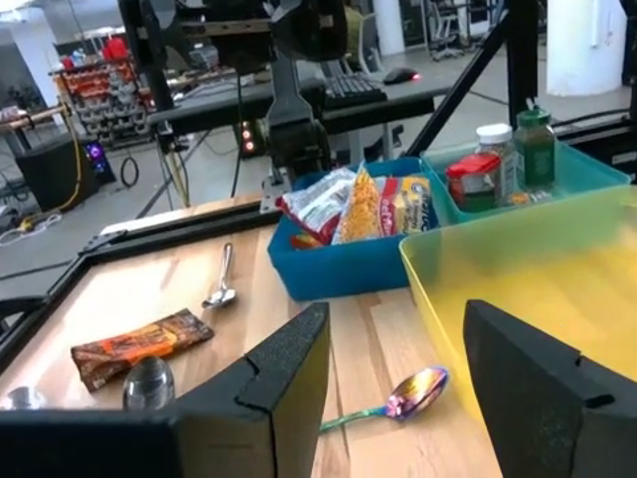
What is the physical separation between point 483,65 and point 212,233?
488 millimetres

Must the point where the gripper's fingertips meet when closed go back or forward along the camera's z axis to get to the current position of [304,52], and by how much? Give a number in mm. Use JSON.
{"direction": "forward", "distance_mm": 257}

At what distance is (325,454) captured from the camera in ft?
0.992

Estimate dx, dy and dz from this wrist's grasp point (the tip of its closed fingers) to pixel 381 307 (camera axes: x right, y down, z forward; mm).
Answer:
(45, 51, 333)

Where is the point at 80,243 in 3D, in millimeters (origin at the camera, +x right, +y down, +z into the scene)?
(-1830, 37, 3493)

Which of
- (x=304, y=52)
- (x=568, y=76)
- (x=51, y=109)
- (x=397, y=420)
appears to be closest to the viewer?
(x=397, y=420)

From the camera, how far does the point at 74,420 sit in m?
0.037

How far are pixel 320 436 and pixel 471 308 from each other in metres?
0.258

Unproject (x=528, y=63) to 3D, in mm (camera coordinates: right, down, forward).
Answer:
(311, -261, 609)

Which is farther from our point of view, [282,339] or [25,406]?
[25,406]

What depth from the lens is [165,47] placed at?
34.8 cm

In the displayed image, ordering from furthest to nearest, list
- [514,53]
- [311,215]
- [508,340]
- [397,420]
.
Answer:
[514,53] → [311,215] → [397,420] → [508,340]

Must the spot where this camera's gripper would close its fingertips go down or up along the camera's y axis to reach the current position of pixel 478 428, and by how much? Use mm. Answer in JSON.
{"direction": "down", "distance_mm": 112}

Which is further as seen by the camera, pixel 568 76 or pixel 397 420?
pixel 568 76

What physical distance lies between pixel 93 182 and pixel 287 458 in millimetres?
5066

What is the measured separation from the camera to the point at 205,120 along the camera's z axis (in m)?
1.153

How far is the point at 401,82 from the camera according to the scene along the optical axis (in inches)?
49.32

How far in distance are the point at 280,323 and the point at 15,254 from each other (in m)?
3.908

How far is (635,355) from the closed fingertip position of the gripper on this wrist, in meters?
0.259

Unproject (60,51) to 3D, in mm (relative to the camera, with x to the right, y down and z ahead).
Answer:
(-2659, -1946, 4710)

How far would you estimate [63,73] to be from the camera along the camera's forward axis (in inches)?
185.52

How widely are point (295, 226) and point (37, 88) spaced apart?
5.436m

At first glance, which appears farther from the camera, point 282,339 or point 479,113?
point 479,113

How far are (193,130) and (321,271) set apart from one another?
0.843 meters

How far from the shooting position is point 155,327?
487mm

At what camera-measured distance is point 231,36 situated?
1.286 ft

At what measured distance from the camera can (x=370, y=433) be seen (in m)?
0.309
